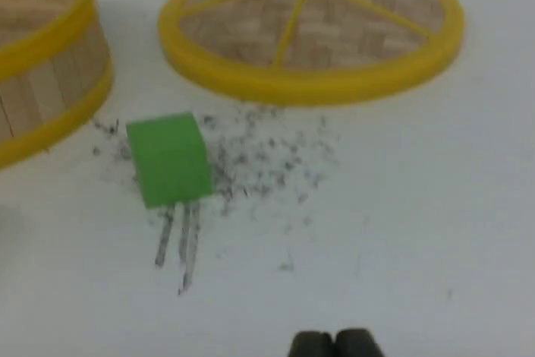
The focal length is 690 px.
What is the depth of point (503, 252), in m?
0.327
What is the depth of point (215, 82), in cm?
45.4
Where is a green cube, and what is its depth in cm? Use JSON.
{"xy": [165, 140], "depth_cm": 35.2}
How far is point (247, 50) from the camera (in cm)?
47.5
